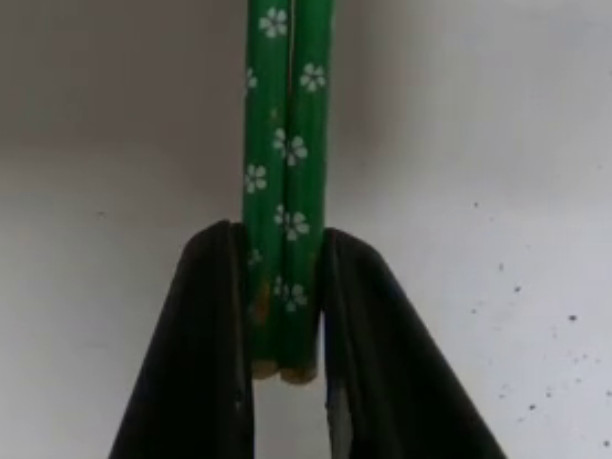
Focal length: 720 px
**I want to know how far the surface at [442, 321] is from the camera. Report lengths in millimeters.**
Around 177 mm.

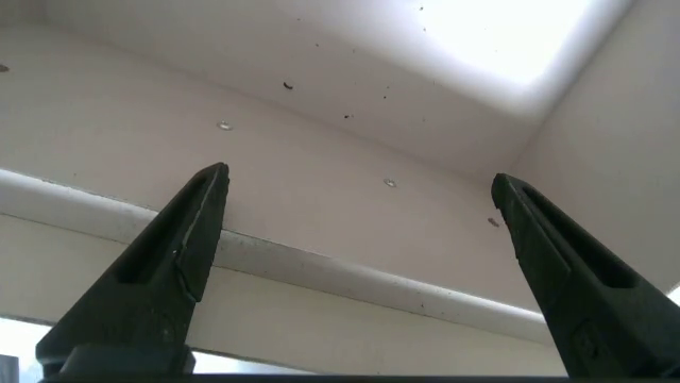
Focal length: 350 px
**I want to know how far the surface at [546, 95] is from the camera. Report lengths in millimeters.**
Around 240 mm.

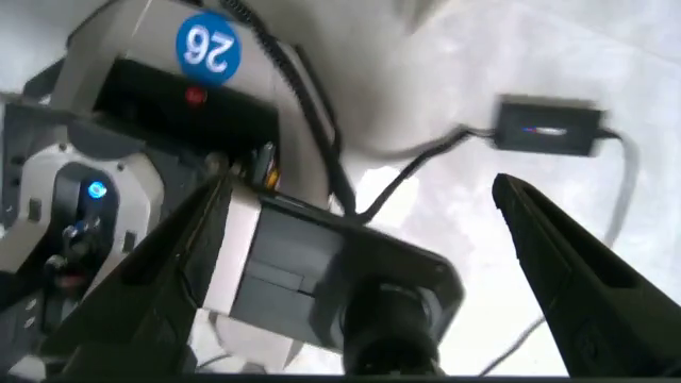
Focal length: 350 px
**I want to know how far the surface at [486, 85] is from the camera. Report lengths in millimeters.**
Around 747 mm.

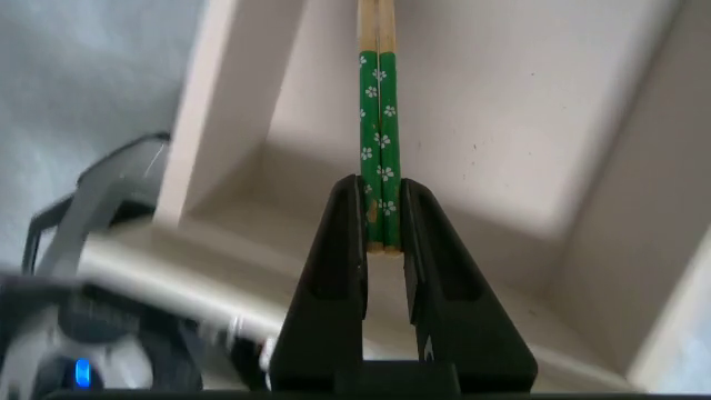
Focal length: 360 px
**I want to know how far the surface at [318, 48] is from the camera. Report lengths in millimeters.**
Around 359 mm.

